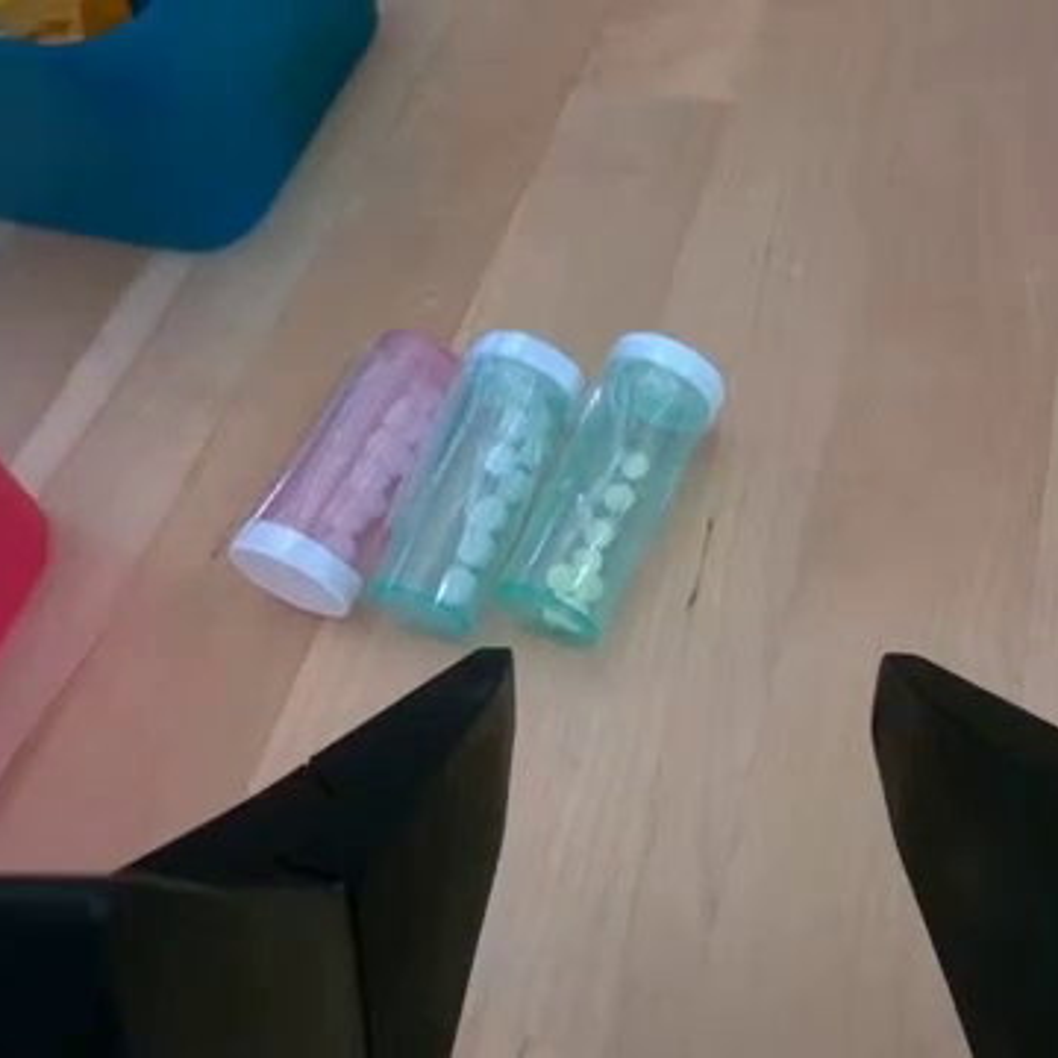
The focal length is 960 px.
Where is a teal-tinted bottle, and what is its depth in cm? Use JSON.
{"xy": [650, 409], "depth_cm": 20.0}
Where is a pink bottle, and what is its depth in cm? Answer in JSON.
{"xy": [304, 548], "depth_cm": 18.8}
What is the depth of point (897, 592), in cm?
19.8
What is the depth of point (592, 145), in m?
0.271
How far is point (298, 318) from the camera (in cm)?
24.9
